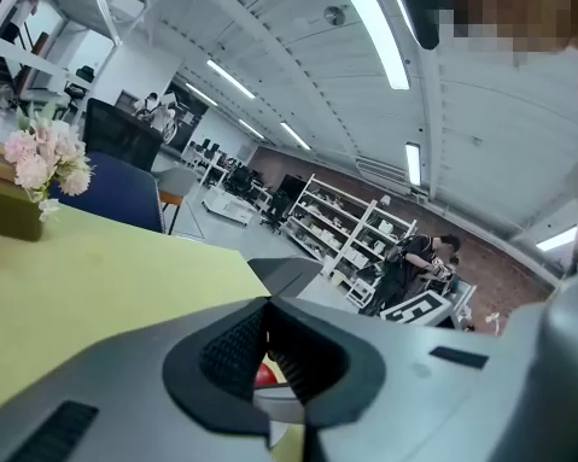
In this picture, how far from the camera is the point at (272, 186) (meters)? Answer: 4.76 m
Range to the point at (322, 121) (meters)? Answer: 3.58 m
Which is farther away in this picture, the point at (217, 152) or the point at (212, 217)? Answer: The point at (217, 152)
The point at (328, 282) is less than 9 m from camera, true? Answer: Yes
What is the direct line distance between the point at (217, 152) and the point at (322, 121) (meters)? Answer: 2.60 m
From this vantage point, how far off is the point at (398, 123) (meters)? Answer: 2.42 m
